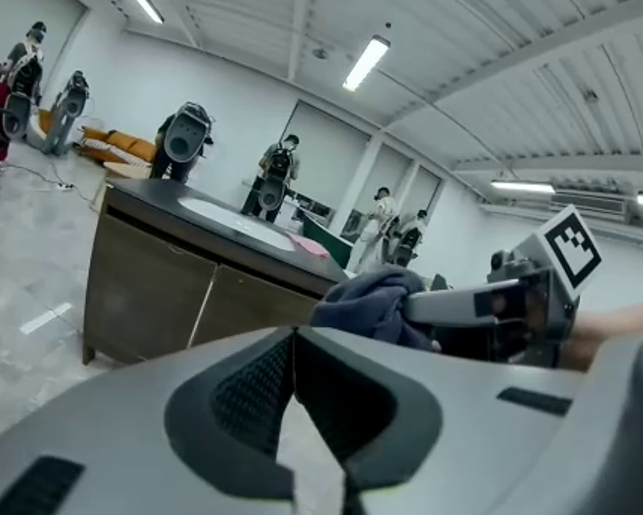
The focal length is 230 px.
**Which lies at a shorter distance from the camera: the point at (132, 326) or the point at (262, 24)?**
The point at (132, 326).

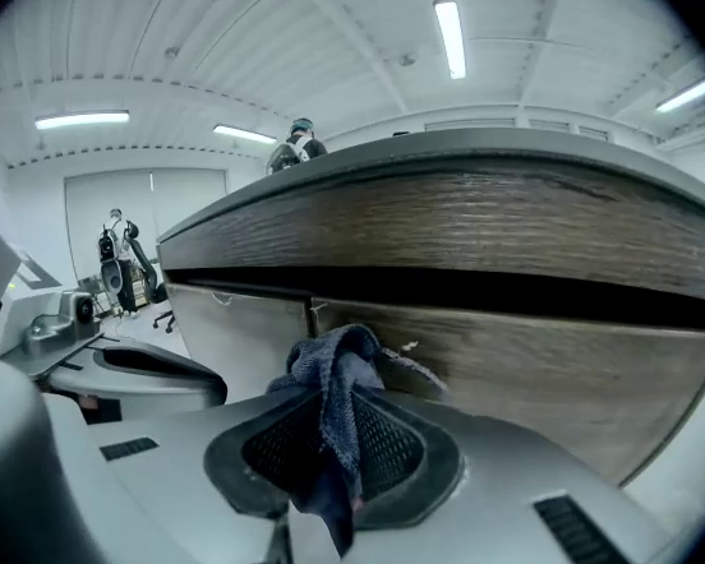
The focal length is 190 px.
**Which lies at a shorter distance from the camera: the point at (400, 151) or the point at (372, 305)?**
The point at (400, 151).

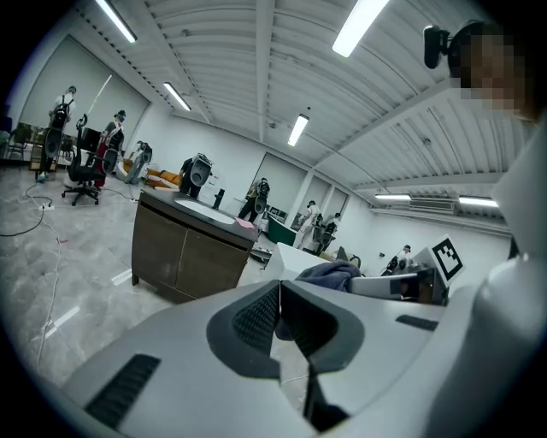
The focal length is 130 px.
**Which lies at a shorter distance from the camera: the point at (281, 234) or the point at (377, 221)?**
The point at (281, 234).

